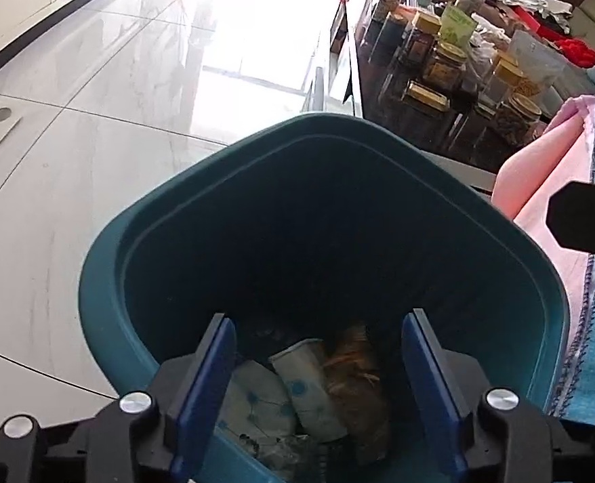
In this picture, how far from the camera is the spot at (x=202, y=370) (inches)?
3.8 in.

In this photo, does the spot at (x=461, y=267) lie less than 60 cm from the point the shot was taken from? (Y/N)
Y.

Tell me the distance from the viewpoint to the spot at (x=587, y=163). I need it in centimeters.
24.6 cm.

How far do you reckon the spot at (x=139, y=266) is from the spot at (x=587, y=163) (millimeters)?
293 mm.

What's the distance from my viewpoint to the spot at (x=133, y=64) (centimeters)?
136.3 cm.

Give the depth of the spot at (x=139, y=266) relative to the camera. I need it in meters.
0.160 m.

